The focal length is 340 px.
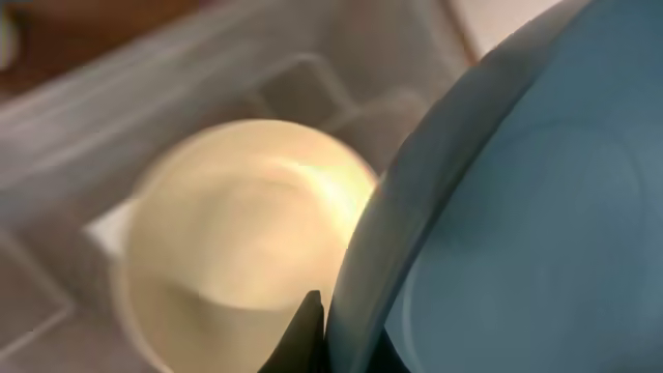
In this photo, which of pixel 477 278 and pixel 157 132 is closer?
pixel 477 278

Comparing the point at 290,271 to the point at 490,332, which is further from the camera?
the point at 290,271

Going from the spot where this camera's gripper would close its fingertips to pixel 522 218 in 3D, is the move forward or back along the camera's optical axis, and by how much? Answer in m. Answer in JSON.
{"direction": "forward", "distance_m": 0.019}

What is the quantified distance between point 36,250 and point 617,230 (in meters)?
0.344

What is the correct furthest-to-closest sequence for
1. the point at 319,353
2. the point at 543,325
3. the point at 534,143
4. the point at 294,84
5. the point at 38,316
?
the point at 294,84, the point at 38,316, the point at 543,325, the point at 534,143, the point at 319,353

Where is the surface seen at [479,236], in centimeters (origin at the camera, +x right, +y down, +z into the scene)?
(4.9, 1.7, 11.0)

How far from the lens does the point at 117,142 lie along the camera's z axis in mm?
263

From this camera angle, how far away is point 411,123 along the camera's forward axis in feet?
1.207

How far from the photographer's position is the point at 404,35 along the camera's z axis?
36.9 cm

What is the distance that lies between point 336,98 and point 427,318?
0.855ft

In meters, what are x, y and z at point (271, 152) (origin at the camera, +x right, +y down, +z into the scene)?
(-0.046, -0.027, 0.276)

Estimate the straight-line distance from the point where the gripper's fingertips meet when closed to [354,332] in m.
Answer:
0.029

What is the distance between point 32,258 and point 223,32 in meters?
0.231

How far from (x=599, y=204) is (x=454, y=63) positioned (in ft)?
1.031

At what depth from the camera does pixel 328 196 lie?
0.295 m

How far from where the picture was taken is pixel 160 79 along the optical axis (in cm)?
27.6

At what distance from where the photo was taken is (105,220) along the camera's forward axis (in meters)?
0.258

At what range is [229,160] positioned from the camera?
267 mm

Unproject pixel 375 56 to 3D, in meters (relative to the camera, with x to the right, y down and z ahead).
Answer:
(0.050, -0.136, 0.354)

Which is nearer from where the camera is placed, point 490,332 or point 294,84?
point 490,332

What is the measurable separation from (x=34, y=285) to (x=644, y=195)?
35.8 centimetres

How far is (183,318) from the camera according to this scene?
0.247 metres

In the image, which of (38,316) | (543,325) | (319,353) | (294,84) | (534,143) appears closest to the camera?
(319,353)

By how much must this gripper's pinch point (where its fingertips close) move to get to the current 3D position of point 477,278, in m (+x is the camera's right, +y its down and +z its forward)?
(0.051, -0.003, 0.019)

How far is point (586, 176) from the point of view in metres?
0.117

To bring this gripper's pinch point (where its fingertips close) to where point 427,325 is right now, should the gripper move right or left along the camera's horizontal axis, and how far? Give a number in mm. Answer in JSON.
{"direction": "right", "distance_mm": 33}
